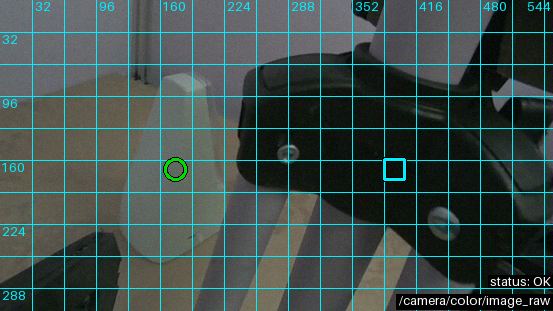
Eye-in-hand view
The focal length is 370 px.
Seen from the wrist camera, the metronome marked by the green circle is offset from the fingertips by 10 cm to the left.
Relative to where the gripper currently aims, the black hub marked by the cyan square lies 2 cm to the right and 3 cm up.
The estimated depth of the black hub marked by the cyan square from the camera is 8 cm.
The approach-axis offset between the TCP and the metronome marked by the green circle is 24 cm.
